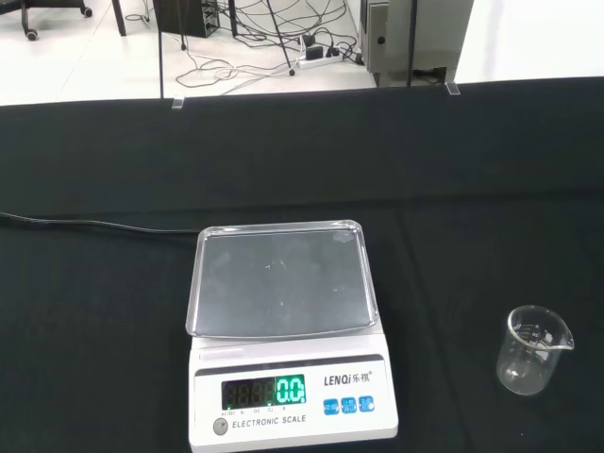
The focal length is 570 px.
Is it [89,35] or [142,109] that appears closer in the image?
[142,109]

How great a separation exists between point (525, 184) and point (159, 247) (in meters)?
0.515

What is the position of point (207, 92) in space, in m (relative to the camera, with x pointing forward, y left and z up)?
(2.399, 0.405, 0.559)

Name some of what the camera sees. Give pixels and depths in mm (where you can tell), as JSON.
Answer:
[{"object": "scale", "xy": [288, 348], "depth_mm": 547}, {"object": "beaker", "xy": [534, 348]}]

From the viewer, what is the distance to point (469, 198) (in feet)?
2.635

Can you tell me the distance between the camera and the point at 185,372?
1.942 ft

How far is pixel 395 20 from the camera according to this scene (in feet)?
6.630

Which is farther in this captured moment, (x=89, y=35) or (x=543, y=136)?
(x=89, y=35)

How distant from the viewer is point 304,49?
2.651 meters

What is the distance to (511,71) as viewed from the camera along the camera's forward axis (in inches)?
76.53

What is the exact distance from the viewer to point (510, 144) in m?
0.906

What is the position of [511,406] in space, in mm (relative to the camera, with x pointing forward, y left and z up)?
(558, -198, -172)

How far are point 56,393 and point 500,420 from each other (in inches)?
16.98

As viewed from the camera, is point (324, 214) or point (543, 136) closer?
point (324, 214)

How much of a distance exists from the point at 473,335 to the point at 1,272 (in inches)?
21.91

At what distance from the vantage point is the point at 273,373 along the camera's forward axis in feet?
1.763

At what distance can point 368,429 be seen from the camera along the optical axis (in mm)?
516

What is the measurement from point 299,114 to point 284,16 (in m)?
2.212
